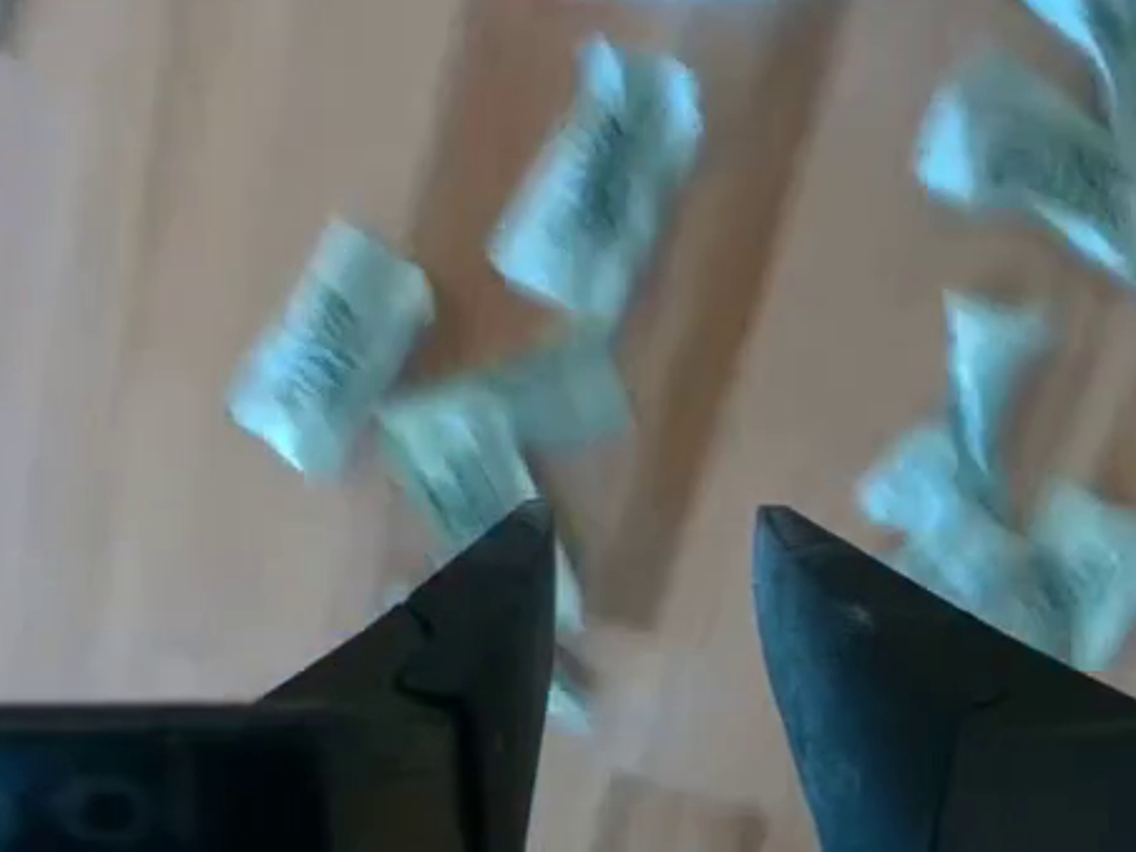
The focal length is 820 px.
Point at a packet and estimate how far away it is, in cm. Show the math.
Position in the image: (325, 360)
Edge pixels: (272, 448), (391, 252)
Apparent span = √((391 - 272)² + (448 - 252)²) = 229 px
Real span ≈ 5.9 cm
Depth = focal length · real span / apparent span = 820 · 5.9 / 229 = 21.1 cm
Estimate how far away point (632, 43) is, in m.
0.19
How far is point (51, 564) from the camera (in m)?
0.23
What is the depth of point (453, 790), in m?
0.06
